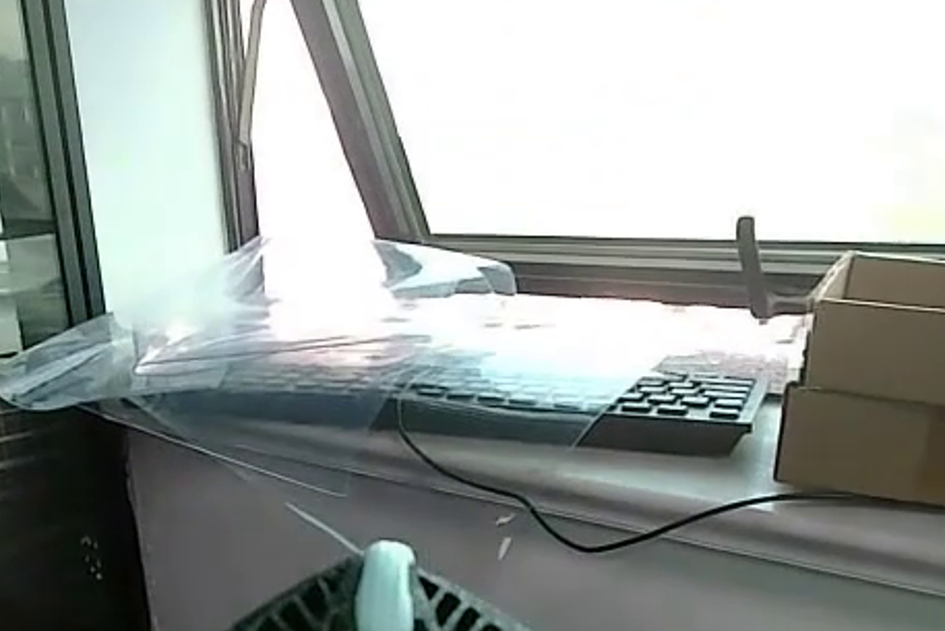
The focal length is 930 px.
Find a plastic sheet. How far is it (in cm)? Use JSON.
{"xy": [354, 340], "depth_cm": 81.8}
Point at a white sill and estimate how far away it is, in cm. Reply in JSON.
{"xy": [617, 495], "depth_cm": 58.6}
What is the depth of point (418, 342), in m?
0.823
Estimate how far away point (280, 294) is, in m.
0.985
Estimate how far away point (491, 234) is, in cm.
119.5
